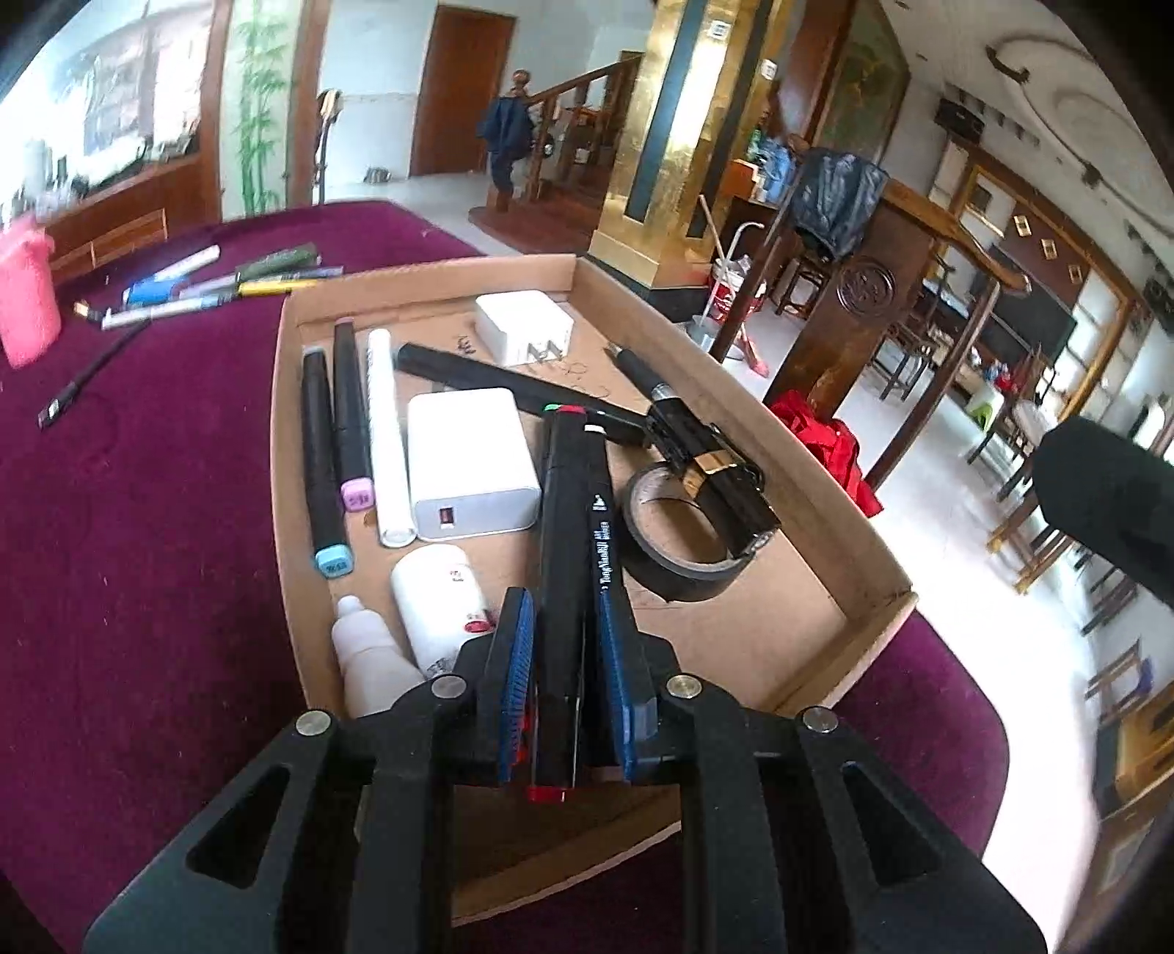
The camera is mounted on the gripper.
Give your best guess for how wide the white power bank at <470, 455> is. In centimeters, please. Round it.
5 centimeters.

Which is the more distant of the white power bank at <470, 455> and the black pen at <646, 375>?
The black pen.

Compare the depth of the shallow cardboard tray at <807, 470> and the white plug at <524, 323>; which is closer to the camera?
The shallow cardboard tray.

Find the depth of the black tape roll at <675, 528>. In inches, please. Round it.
8 inches.

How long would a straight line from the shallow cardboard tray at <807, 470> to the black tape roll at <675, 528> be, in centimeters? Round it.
7 centimeters.

